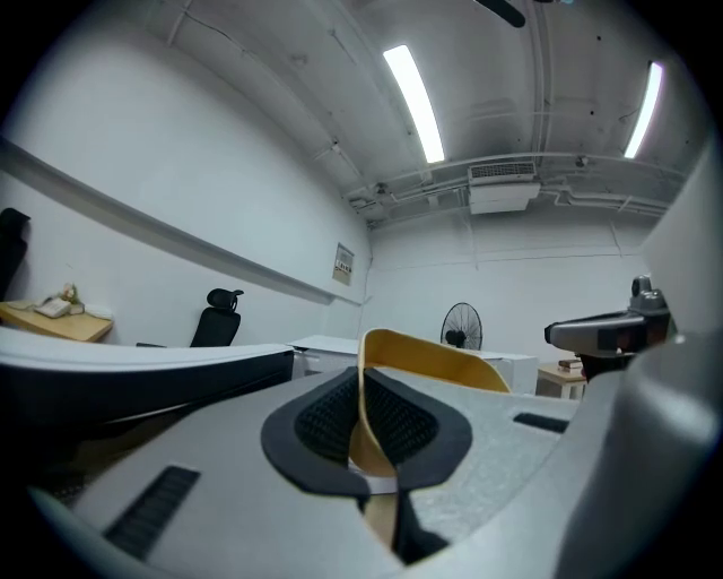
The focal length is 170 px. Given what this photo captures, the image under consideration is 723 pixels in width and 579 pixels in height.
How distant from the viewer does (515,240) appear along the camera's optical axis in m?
2.027

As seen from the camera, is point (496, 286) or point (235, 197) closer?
point (235, 197)

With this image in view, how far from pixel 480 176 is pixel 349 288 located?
8.231 feet

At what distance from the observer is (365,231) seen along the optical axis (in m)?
3.236

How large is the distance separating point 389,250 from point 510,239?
207.9 cm

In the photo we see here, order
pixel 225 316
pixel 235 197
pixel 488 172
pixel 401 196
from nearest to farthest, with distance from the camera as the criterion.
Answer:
pixel 225 316, pixel 235 197, pixel 488 172, pixel 401 196

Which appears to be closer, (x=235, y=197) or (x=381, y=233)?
(x=235, y=197)

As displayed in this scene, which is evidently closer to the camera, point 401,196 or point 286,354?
point 286,354

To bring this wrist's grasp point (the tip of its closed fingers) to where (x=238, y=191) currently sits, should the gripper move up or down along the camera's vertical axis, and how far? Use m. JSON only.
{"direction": "up", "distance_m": 0.902}

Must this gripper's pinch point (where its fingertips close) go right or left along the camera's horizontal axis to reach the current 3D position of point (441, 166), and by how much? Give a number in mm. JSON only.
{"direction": "right", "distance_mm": 981}

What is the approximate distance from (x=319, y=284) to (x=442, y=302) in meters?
1.818

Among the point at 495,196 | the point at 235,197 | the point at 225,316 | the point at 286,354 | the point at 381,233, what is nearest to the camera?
the point at 286,354

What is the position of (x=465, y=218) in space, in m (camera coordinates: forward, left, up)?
(2.511, -1.782, 1.150)

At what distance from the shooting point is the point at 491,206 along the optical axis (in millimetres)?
2056

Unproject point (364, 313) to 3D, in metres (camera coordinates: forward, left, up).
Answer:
(3.081, -0.055, -0.507)

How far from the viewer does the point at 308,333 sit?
217.1 centimetres

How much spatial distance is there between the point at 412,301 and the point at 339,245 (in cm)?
146.2

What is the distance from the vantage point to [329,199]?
2303 mm

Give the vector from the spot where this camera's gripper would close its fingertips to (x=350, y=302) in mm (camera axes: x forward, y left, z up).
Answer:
(2779, 189, -226)

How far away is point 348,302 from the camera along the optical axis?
2841 mm

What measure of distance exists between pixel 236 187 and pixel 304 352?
5.658ft

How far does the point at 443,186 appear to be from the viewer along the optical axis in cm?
225.9

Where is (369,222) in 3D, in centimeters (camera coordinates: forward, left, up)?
(329.4, -17.5, 129.5)

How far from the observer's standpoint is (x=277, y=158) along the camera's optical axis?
1501 millimetres

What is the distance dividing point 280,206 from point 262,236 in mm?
417

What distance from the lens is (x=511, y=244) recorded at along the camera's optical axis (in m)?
2.057

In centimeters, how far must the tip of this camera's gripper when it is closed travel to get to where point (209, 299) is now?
149.1
